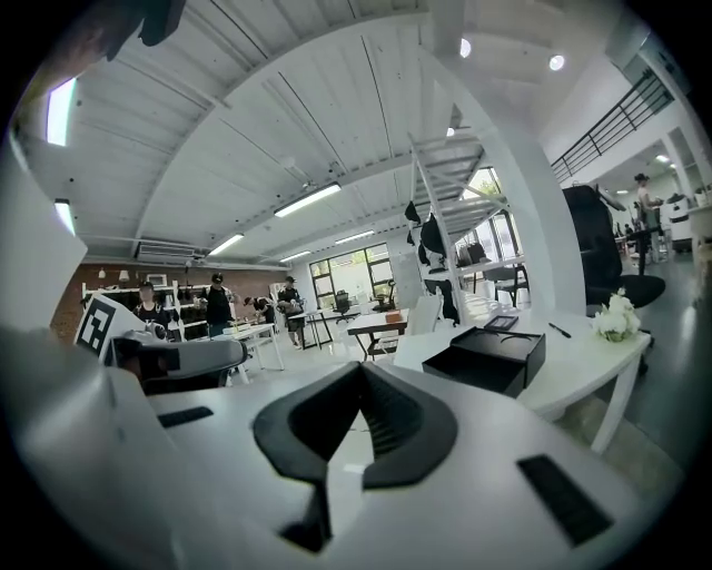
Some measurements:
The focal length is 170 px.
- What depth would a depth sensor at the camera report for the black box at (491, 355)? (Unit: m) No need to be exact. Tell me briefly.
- Around 0.3 meters.
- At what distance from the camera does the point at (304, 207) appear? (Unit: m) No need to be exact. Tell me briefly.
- Roughly 3.2 meters from the viewpoint.
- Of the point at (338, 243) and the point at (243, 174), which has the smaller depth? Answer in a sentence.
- The closer one is the point at (243, 174).
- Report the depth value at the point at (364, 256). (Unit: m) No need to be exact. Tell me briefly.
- Somewhere near 4.6 meters.
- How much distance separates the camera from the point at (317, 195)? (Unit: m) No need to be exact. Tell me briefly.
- About 2.3 meters.
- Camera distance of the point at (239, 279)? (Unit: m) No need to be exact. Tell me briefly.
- About 4.2 meters.
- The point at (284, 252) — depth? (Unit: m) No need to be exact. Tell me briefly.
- 4.5 meters.
